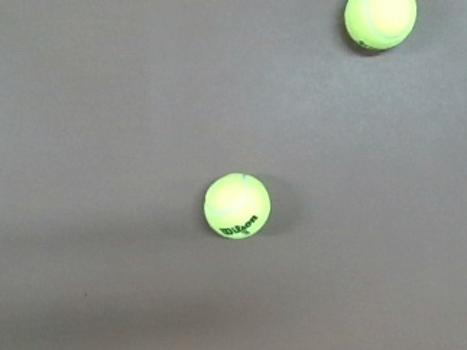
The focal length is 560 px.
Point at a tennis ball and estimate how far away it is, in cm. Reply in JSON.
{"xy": [379, 15], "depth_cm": 52.4}
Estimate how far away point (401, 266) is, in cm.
62.7
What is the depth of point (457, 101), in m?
0.59
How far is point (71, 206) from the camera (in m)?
0.63
